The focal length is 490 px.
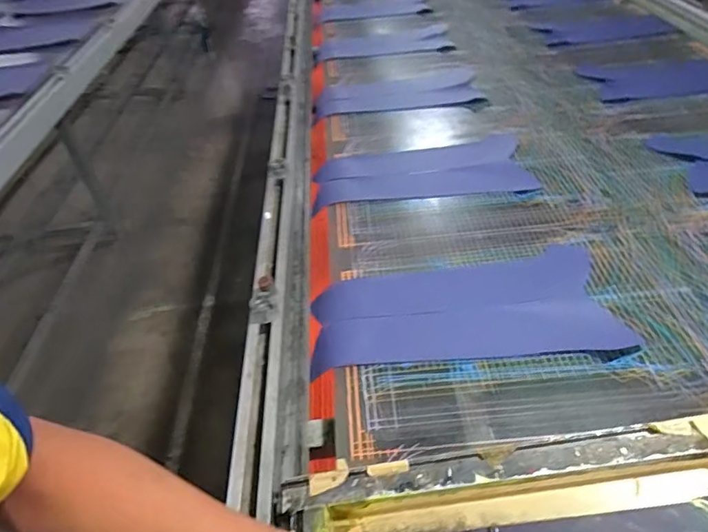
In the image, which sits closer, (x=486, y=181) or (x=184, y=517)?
(x=184, y=517)

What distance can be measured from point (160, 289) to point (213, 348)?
1.440 feet

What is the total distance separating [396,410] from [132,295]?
1.74 m

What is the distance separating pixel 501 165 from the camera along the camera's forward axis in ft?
3.40

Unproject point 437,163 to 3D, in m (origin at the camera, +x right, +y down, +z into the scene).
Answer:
(0.183, -0.224, 1.078)

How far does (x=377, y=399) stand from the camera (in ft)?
2.15

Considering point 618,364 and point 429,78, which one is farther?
point 429,78

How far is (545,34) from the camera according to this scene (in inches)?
61.59

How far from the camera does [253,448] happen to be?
0.61 meters

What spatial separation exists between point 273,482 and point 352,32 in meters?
1.72

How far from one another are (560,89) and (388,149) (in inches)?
20.87

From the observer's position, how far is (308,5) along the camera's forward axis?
2424mm

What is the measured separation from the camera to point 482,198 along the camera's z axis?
3.179ft

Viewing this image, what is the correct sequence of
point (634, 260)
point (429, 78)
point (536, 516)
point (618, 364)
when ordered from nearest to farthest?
point (536, 516), point (618, 364), point (634, 260), point (429, 78)

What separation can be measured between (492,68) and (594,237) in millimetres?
783

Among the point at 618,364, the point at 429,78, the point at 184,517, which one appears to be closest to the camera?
the point at 184,517

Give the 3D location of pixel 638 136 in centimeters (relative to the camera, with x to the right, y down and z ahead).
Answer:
(62.8, -28.7, 109.0)

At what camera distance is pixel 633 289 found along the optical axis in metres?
0.76

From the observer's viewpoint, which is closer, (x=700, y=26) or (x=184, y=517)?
(x=184, y=517)

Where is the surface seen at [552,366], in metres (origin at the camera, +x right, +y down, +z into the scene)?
(0.268, 0.137, 0.668)

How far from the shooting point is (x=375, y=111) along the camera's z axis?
1319mm

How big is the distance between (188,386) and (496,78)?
1445 mm

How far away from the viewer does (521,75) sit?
1.38 metres
